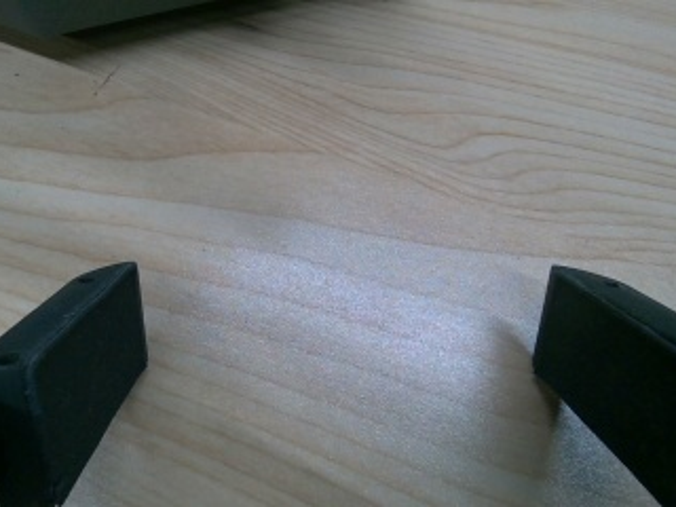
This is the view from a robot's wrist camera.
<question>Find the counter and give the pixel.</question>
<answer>(x=360, y=136)</answer>
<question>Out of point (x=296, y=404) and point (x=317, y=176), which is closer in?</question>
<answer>point (x=296, y=404)</answer>
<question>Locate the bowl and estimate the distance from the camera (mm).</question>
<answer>I don't see any bowl in this image.</answer>
